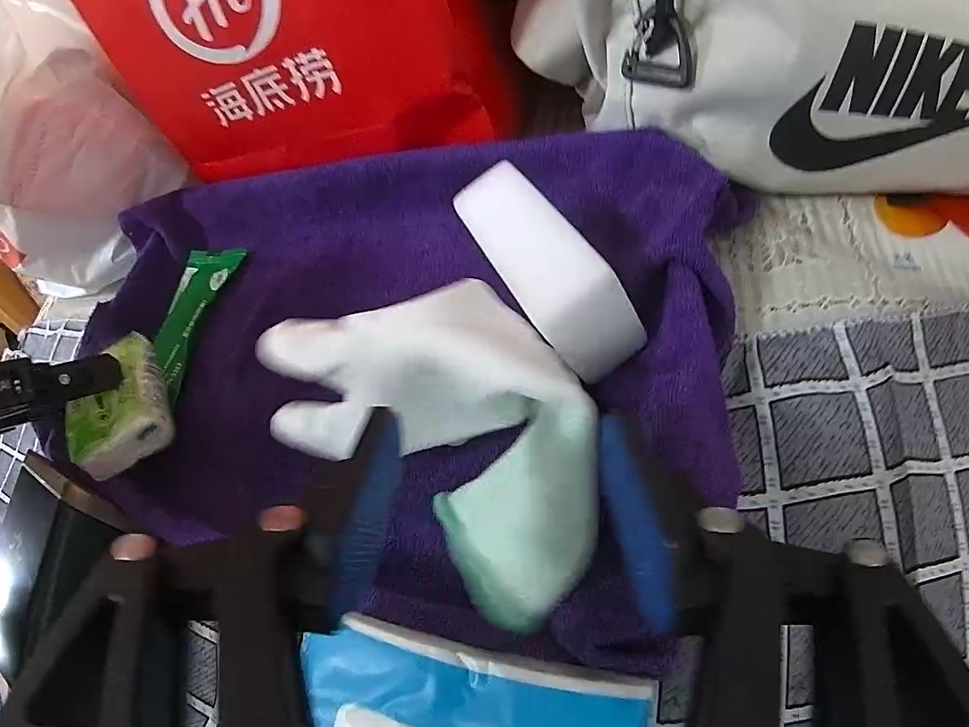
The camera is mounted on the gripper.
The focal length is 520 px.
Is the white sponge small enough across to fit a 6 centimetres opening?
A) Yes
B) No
A

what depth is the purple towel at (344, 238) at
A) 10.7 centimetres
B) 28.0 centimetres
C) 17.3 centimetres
B

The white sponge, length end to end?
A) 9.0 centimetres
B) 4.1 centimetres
A

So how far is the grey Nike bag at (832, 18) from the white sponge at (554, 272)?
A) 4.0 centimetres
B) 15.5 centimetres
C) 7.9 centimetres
B

